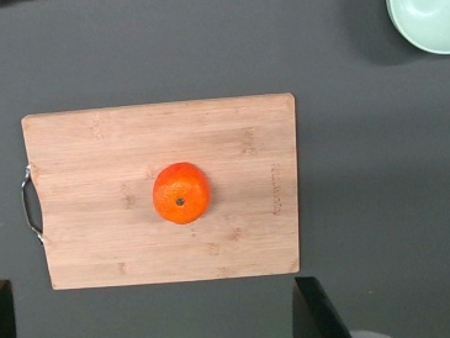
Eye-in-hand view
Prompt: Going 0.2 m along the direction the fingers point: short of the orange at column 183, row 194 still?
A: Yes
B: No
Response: A

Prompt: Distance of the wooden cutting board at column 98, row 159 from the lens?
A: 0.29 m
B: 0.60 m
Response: B

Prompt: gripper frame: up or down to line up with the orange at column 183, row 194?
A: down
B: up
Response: A

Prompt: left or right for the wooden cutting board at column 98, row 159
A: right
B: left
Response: B

